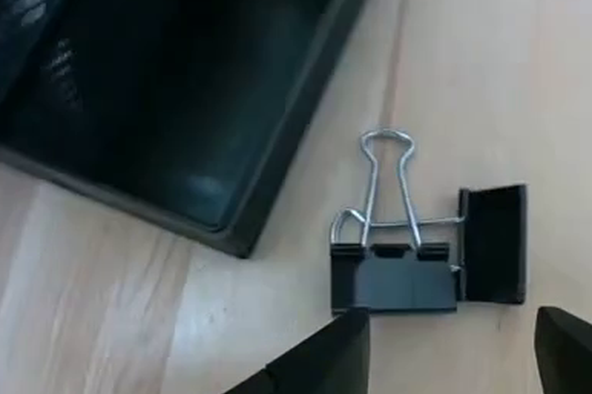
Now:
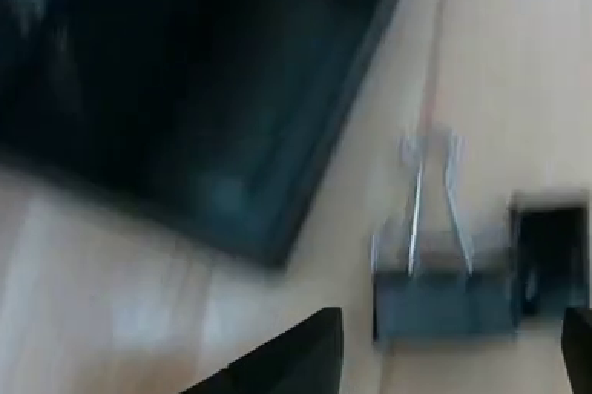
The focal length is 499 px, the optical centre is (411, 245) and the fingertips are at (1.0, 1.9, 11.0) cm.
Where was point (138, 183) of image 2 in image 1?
[130, 181]
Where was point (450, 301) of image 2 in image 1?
[399, 274]
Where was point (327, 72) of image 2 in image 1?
[295, 77]
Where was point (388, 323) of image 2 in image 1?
[342, 298]
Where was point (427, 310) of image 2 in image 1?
[376, 285]
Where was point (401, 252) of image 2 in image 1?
[357, 233]
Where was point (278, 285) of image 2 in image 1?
[246, 273]
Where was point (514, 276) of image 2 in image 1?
[460, 249]
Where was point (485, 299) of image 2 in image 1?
[430, 273]
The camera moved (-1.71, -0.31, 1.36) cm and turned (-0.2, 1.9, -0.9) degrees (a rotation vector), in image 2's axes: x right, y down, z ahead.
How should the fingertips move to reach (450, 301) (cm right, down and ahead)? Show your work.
Match in image 1: (399, 274)
Lens distortion: small
Without the rotation = (399, 274) rotated by (0.2, -1.9, 0.9) degrees = (382, 272)
Shift in x = 382 - 450 = -68 px
Pixels from centre = 382 - 411 = -29 px
Depth = (focal length * move right - pixels from centre * move ahead) / shift = (499 * (-1.71) - (-29) * 1.36) / (-68) = (-853.29 - (-39.44)) / (-68) = -813.85 / (-68) = 12.0 cm
Right of the camera = (x - centre x) * depth / focal length = (450 - 411) * 12.0 / 499 = 0.9 cm
Down from the camera = (y - centre y) * depth / focal length = (301 - 245) * 12.0 / 499 = 1.3 cm
From the fingertips = (right, down, depth) - fingertips = (0.9, 1.3, 12.0) - (1.0, 1.9, 11.0) = (-0.1, -0.6, 1.0) cm
Between the fingers? maybe
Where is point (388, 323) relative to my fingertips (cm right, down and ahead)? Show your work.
Match in image 1: (342, 298)
Lens distortion: small
Without the rotation = (342, 298) rotated by (0.2, -1.9, 0.9) degrees = (324, 295)
Shift in x = 324 - 388 = -64 px
Pixels from centre = 324 - 411 = -87 px
Depth = (focal length * move right - pixels from centre * move ahead) / shift = (499 * (-1.71) - (-87) * 1.36) / (-64) = (-853.29 - (-118.32)) / (-64) = -734.97 / (-64) = 11.5 cm
Right of the camera = (x - centre x) * depth / focal length = (388 - 411) * 11.5 / 499 = -0.5 cm
Down from the camera = (y - centre y) * depth / focal length = (323 - 245) * 11.5 / 499 = 1.8 cm
From the fingertips = (right, down, depth) - fingertips = (-0.5, 1.8, 11.5) - (1.0, 1.9, 11.0) = (-1.5, -0.1, 0.5) cm
Between the fingers? maybe
